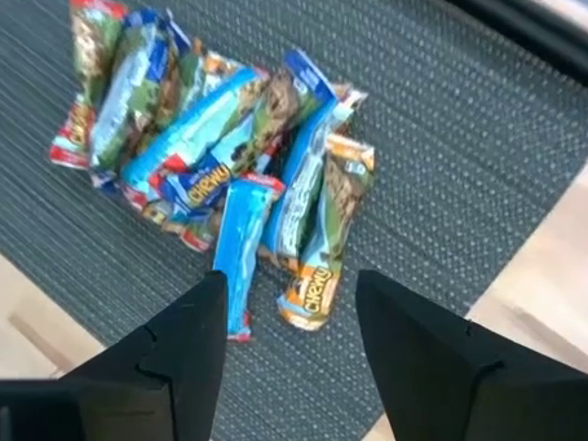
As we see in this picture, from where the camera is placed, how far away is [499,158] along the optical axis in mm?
293

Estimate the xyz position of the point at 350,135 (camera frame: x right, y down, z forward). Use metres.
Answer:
(0.040, -0.061, 0.305)

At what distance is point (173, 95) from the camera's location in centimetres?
29.8

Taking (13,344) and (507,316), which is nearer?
(507,316)

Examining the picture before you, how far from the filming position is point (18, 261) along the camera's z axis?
0.339m

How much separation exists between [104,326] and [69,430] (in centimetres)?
33.2

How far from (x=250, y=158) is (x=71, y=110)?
0.481 feet

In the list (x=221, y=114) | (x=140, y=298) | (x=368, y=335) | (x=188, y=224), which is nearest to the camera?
(x=368, y=335)

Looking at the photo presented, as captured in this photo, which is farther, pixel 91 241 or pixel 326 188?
pixel 91 241

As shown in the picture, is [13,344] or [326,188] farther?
[13,344]

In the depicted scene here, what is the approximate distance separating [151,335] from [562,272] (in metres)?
0.297

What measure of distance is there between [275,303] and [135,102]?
0.174 m

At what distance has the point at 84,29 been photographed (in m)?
0.304

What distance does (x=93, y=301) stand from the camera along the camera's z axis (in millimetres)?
330

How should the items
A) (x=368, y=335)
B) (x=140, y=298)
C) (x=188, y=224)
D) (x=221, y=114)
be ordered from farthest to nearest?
(x=140, y=298), (x=188, y=224), (x=221, y=114), (x=368, y=335)

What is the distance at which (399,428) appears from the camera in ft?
0.277

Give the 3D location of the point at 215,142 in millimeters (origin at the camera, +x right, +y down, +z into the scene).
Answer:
(-53, -52, 279)

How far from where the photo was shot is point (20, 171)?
1.111 feet

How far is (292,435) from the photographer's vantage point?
310 mm

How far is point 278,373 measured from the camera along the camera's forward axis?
31.2 cm

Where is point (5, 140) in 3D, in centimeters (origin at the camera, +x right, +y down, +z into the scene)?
(-24.7, -6.9, 34.1)

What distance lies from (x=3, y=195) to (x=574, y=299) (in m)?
0.441

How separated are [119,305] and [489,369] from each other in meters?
0.318
